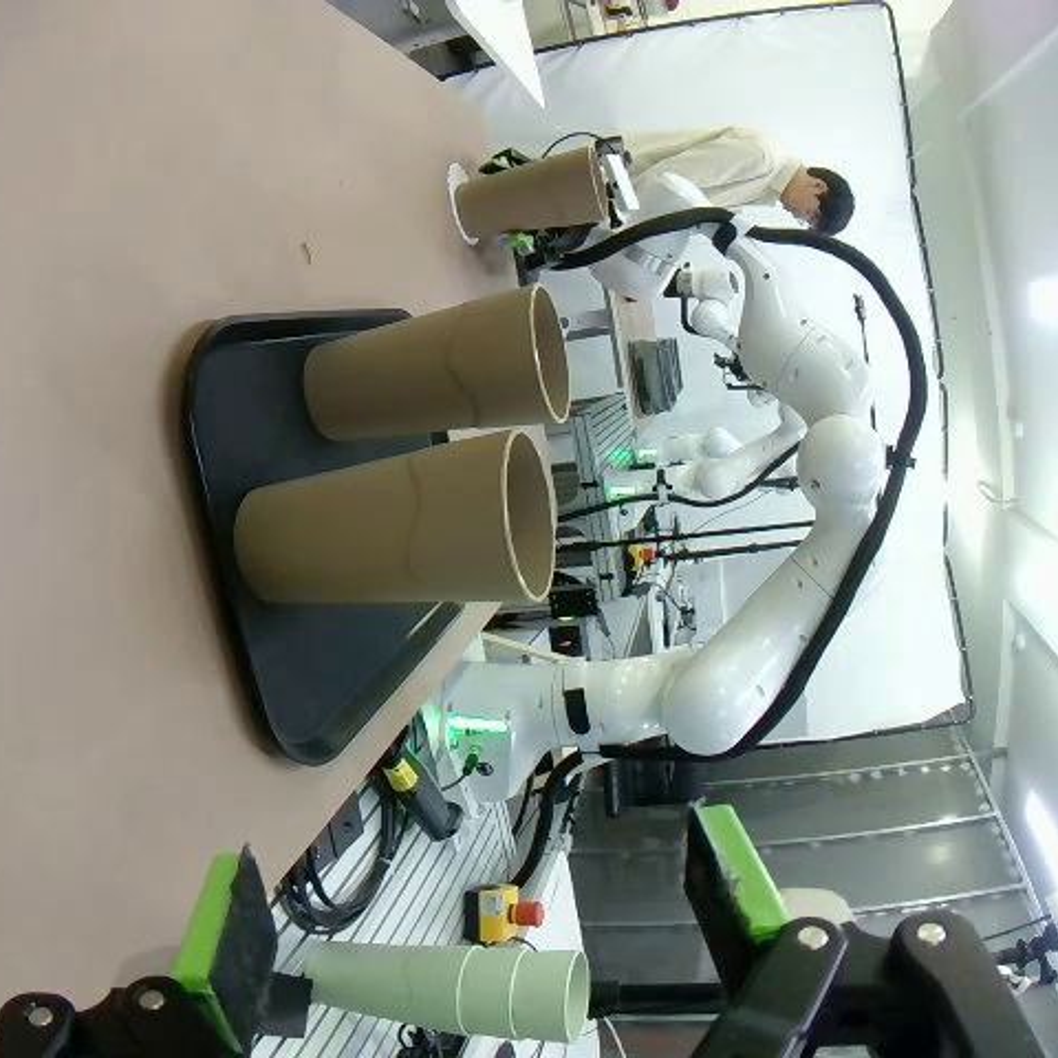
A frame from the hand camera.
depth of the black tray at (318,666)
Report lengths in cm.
48.8cm
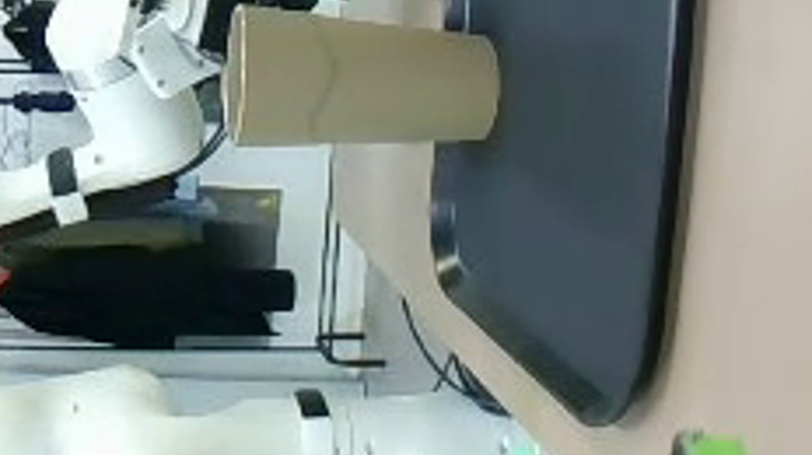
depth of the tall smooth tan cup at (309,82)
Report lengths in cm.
72.4cm
